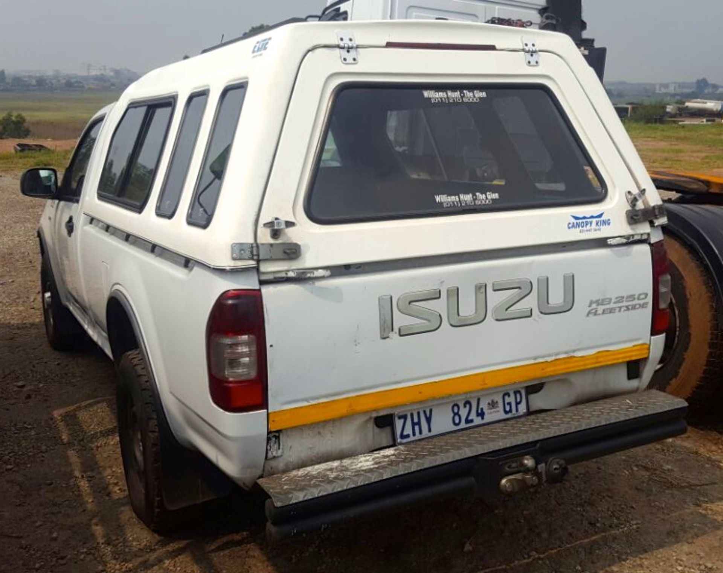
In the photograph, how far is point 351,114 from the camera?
2867mm

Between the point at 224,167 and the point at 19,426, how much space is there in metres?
2.78

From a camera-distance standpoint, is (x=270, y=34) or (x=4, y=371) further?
(x=4, y=371)

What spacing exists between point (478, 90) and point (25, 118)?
82.6 meters

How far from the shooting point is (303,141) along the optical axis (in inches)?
106

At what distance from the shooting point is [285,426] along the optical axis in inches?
103

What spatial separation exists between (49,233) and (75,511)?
2.42 m

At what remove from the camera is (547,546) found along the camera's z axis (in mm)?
3365

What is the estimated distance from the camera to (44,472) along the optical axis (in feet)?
13.4

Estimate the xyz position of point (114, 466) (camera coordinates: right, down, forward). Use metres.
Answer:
(-1.30, 0.95, 4.16)

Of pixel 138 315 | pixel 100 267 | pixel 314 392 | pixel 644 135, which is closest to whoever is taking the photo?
pixel 314 392

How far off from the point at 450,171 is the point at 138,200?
1.42m

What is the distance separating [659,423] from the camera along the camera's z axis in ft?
10.2

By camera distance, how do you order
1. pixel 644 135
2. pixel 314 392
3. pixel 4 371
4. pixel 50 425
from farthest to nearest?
1. pixel 644 135
2. pixel 4 371
3. pixel 50 425
4. pixel 314 392

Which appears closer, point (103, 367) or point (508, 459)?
point (508, 459)

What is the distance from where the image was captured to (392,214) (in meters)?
2.81

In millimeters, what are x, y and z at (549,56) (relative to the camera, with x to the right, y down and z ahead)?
(767, -936, 3201)

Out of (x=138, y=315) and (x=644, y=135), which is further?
(x=644, y=135)

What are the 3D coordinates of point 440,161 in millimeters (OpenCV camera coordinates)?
(321, -509, 3203)

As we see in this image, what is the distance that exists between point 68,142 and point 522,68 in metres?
48.2

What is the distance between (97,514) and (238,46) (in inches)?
87.7

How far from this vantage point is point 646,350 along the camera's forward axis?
3.26 meters

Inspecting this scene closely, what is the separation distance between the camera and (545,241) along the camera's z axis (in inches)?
117
